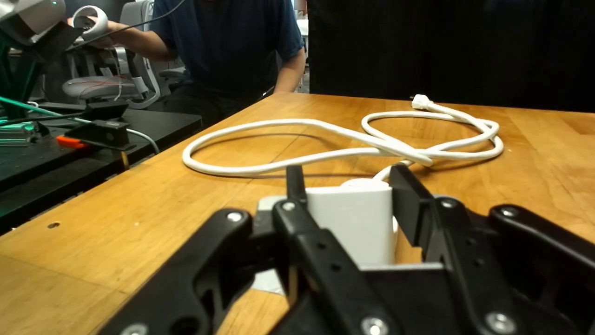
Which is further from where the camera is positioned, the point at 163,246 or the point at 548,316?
the point at 163,246

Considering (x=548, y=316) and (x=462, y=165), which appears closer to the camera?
(x=548, y=316)

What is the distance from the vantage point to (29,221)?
12.40 inches

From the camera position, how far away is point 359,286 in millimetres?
76

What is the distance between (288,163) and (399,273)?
0.904 feet

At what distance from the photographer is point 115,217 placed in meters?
0.301

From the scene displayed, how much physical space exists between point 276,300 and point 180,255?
5.07 inches

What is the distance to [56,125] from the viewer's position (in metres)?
0.457

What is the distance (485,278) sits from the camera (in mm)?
80

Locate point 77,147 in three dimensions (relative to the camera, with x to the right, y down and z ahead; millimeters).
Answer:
(-264, -25, 408)

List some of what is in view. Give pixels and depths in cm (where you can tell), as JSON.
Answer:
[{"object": "charger", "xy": [349, 228], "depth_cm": 16.3}, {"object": "black clamp", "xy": [109, 135], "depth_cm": 38.5}, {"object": "grey chair", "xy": [107, 88], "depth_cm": 224.1}, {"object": "white cable", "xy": [233, 171]}, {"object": "person", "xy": [233, 46], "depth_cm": 99.6}, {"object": "white ring-shaped controller", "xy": [99, 24]}]

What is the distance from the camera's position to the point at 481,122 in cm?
52.3

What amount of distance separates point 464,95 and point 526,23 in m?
0.176

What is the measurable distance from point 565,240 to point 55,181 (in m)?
0.420

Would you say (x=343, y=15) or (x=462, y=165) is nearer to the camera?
(x=462, y=165)

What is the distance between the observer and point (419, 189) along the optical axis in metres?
0.146

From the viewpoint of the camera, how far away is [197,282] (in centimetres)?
8.6

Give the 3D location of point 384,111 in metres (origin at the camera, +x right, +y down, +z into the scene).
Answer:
(0.160, -0.106, 0.636)
